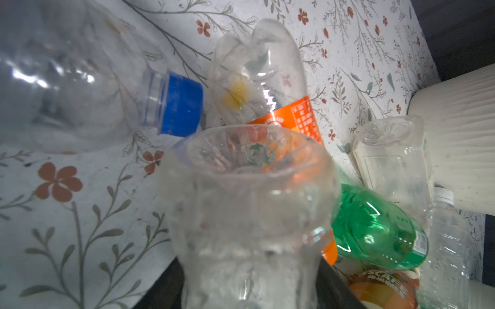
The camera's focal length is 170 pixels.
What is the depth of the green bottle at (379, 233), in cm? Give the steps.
Actual size ≈ 5.2 cm
Opposite edges: (371, 263), (389, 202)
Size in the image = √((389 - 371)² + (263 - 202)²) = 64 px
Depth = focal length × actual size / size in the image = 170 × 5.2 / 64 = 13.8 cm
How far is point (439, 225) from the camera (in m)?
0.252
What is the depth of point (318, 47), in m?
0.204
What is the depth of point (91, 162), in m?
0.098
